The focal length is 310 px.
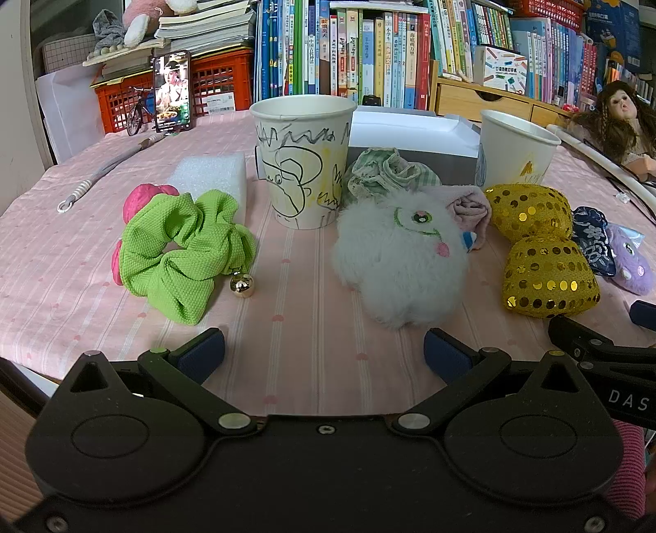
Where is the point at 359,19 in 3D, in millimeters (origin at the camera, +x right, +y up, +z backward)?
(66, 474, -468)

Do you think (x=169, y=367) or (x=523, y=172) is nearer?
(x=169, y=367)

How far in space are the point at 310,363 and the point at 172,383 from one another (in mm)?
78

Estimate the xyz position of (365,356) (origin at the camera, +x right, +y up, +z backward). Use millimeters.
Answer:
(19, -47, -143)

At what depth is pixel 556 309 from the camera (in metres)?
0.139

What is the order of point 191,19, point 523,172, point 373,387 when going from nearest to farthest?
point 373,387 → point 523,172 → point 191,19

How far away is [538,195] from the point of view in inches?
6.96

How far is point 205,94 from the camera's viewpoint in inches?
20.05

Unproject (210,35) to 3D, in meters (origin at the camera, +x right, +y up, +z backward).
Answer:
(-0.215, 0.416, -0.428)

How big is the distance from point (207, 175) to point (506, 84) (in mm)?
648

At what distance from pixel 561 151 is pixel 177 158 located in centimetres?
68.6

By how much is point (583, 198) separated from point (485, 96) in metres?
0.346

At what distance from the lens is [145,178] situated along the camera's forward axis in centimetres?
30.9

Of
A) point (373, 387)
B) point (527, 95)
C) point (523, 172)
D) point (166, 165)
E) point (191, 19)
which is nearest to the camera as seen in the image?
point (373, 387)

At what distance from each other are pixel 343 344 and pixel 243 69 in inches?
21.38

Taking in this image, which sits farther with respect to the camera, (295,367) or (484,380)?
(295,367)

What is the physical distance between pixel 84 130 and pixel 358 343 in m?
0.697

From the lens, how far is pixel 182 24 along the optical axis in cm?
40.6

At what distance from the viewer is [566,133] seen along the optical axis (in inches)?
18.29

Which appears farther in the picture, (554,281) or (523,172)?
(523,172)

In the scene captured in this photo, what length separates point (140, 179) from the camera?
0.309 m

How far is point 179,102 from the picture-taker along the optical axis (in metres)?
0.462

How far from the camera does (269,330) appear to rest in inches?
6.11
